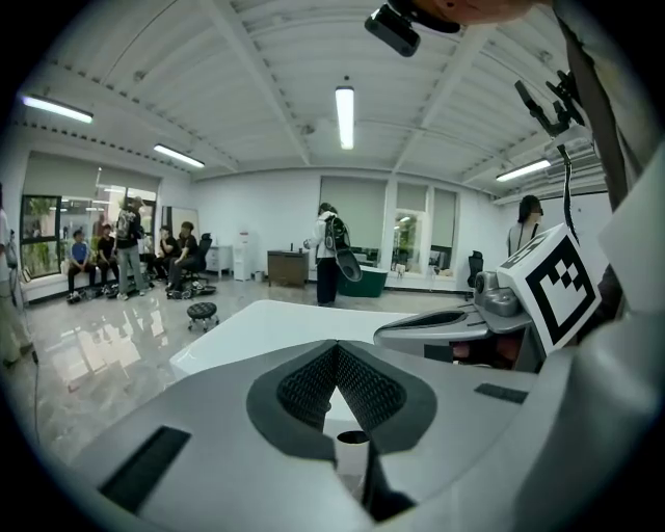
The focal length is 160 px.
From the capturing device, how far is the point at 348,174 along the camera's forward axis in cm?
333.8

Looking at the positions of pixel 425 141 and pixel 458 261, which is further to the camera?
pixel 458 261

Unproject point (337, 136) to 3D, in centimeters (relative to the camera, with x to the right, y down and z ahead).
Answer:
(5.5, -225.6, 233.7)

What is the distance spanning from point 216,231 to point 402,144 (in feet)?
15.692

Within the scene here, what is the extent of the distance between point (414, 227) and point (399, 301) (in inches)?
70.99

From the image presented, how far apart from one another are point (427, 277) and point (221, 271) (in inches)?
200.85

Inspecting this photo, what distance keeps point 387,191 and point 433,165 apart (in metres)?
1.224

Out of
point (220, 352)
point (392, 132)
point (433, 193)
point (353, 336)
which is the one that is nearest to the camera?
point (220, 352)

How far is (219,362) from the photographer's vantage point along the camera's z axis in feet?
1.482

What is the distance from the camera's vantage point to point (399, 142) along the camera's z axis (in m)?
2.294

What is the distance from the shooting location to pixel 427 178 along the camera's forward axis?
3.169 metres

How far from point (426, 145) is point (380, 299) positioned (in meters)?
3.005

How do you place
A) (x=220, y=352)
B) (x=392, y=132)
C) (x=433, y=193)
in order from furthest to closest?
(x=433, y=193) → (x=392, y=132) → (x=220, y=352)

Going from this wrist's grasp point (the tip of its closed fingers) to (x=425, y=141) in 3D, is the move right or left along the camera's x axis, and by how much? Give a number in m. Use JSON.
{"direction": "right", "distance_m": 1.569}

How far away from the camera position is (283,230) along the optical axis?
3.582 metres

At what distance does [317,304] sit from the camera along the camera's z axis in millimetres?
2487

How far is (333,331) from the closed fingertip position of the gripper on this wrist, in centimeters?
74.8

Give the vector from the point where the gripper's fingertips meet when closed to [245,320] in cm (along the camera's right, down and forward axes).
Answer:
(-49.5, 26.0, 66.5)

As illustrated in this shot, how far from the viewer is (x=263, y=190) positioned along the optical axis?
3.457 meters

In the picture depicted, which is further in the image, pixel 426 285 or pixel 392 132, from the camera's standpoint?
pixel 426 285

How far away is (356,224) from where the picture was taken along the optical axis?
3585 mm

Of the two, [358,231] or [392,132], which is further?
[358,231]

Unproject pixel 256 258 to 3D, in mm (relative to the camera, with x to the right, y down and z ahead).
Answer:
(-1942, -144, 3688)

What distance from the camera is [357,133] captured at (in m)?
2.200

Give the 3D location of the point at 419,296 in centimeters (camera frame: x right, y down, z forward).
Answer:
(186.4, 71.7, 316.4)

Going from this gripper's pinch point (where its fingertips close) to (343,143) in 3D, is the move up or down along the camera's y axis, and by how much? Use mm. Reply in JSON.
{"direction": "up", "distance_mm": 1894}

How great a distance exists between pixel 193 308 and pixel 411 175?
4.632 m
